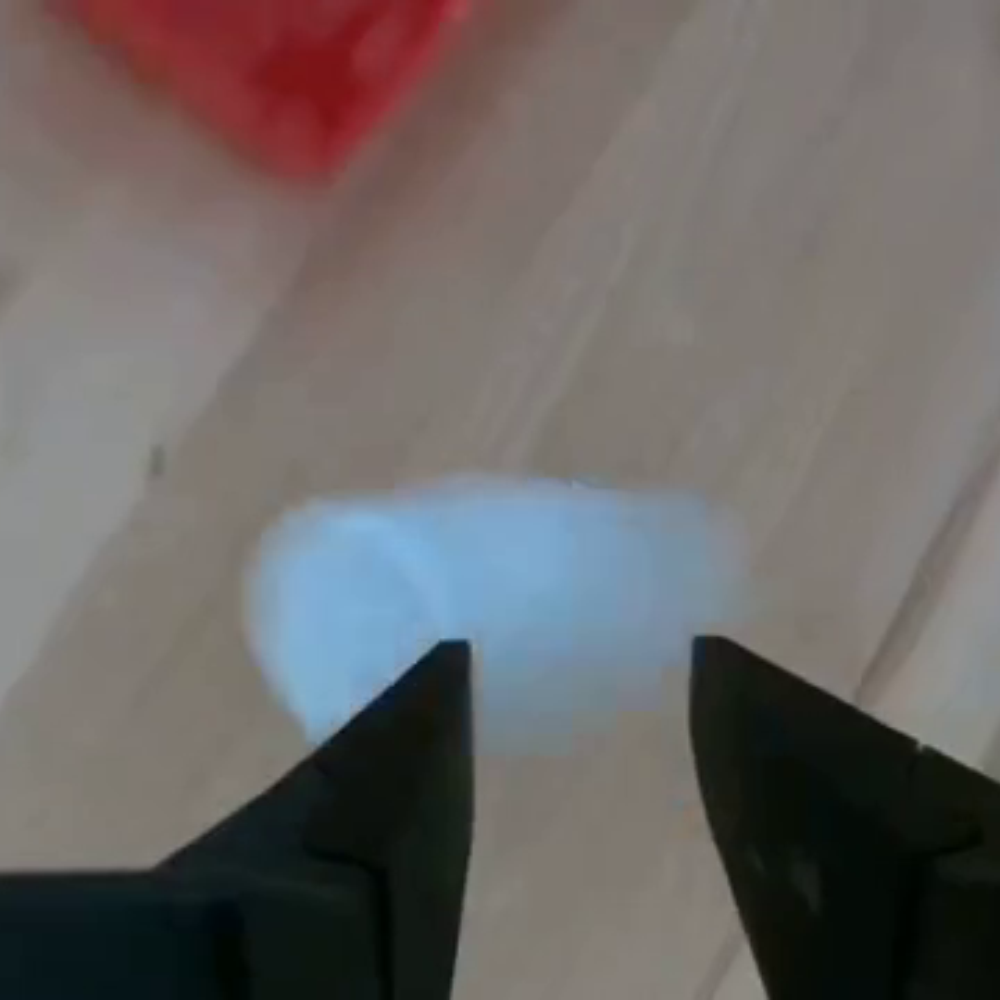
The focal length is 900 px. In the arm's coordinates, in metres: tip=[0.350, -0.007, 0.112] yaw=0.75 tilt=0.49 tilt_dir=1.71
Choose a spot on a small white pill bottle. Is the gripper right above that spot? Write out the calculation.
Small white pill bottle: at (498, 604)
Where the gripper would land: (395, 608)
Error right in the picture ~ 0.026 m
Error up in the picture ~ 0.000 m
Picture right, in the arm's axes = (cos(yaw), sin(yaw)) = (cos(0.75), sin(0.75)) = (0.732, 0.682)
Picture up, in the arm's axes = (-sin(yaw), cos(yaw)) = (-0.682, 0.732)
Move = error right * picture right + error up * picture up = 0.026 * (0.732, 0.682) + 0.000 * (-0.682, 0.732) = (0.019, 0.018) m
Goal = tip + move = (0.350, -0.007) + (0.019, 0.018) = (0.369, 0.011) m
Distance to move = sqrt(0.019**2 + 0.018**2) = 0.026 m
Lined up (within 0.02 m)? 0.026 >= 0.02, so no
